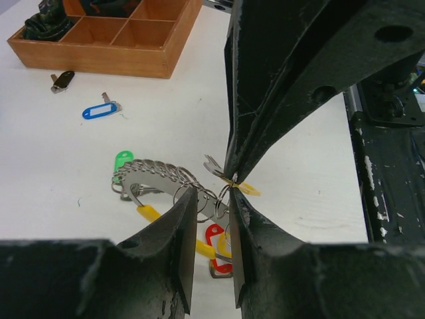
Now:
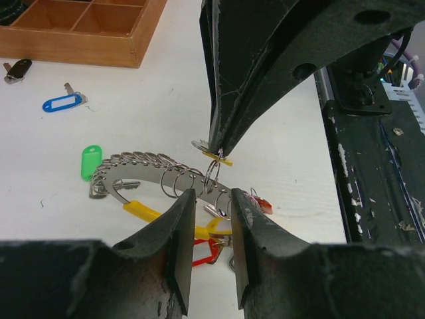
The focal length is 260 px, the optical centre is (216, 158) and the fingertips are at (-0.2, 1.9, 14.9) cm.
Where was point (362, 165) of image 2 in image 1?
[390, 178]
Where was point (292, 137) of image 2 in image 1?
[317, 148]
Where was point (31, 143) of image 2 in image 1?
[71, 147]
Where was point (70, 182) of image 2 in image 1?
[103, 184]
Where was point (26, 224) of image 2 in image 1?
[64, 221]
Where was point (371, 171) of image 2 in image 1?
[400, 184]
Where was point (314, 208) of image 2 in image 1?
[337, 220]
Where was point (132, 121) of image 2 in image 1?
[162, 129]
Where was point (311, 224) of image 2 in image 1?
[333, 236]
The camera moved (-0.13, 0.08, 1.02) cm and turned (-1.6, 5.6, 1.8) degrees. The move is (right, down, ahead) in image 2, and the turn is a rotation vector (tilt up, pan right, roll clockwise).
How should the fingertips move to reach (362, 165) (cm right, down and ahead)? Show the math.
In image 1: (390, 178)
Lens distortion: small
Without the rotation = (390, 178) rotated by (1.6, -5.6, -1.8) degrees = (356, 165)
Disparity in x = 356 - 362 = -6 px, too small to triangulate
Estimated depth: about 29.7 cm
Right of the camera: about 16.8 cm
Down from the camera: about 0.7 cm
From the fingertips = (right, down, depth) - fingertips = (16.8, 0.7, 29.7) - (-0.2, 1.9, 14.9) = (17.0, -1.2, 14.8) cm
Between the fingers? no
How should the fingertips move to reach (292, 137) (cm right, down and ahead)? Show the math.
In image 1: (317, 148)
Lens distortion: small
Without the rotation = (317, 148) rotated by (1.6, -5.6, -1.8) degrees = (288, 138)
Disparity in x = 288 - 292 = -4 px, too small to triangulate
Estimated depth: about 32.0 cm
Right of the camera = (x - centre x) * depth / focal length = (292 - 216) * 32.0 / 260 = 9.4 cm
Down from the camera = (y - centre y) * depth / focal length = (137 - 158) * 32.0 / 260 = -2.6 cm
From the fingertips = (right, down, depth) - fingertips = (9.4, -2.6, 32.0) - (-0.2, 1.9, 14.9) = (9.6, -4.5, 17.1) cm
Between the fingers? no
